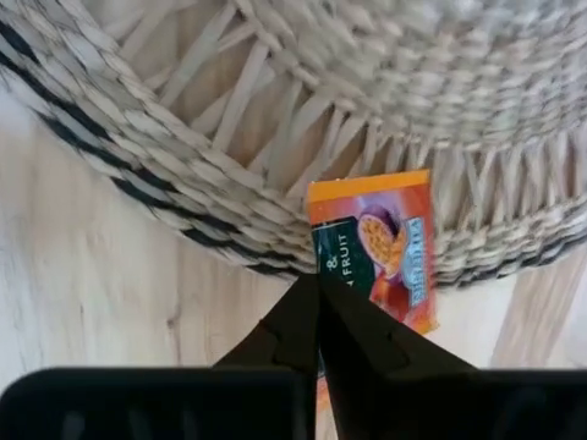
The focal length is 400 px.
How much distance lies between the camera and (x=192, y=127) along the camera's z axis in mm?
120

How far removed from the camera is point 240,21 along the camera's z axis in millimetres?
114

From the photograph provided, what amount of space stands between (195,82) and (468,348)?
182mm

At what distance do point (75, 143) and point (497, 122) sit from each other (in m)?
0.151

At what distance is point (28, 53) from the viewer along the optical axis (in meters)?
0.100

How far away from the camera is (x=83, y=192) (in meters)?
0.118

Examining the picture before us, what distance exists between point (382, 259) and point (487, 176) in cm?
7.2

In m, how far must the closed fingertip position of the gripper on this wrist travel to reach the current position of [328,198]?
0.028

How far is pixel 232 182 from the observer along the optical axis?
0.427ft

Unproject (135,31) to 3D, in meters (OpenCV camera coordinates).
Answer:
(-0.043, -0.051, 0.107)

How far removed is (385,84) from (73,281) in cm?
12.3

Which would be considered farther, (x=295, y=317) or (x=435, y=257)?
(x=435, y=257)

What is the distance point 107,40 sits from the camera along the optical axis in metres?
0.105

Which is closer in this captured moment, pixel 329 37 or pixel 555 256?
pixel 329 37

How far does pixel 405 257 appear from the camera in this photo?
5.21 inches

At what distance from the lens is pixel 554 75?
159 mm

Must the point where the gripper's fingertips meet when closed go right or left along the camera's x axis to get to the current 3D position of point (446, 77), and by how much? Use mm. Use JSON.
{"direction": "right", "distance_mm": 48}

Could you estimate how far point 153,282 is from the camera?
0.136 metres

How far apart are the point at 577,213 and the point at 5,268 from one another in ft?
0.775

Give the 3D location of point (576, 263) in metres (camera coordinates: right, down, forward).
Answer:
(0.147, 0.023, 0.208)

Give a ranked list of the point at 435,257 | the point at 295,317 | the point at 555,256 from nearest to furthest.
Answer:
the point at 295,317, the point at 435,257, the point at 555,256

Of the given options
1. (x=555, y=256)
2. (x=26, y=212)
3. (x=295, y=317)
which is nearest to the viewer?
(x=295, y=317)

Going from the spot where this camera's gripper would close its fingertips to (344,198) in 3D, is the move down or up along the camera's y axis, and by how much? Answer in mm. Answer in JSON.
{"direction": "up", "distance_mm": 27}

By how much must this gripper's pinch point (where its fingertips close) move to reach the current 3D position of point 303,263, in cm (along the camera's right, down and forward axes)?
(-0.3, -0.4, 4.2)

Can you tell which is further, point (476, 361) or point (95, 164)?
point (476, 361)

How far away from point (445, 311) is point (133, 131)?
155 mm

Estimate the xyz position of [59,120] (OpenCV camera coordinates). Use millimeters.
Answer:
(-65, -28, 108)
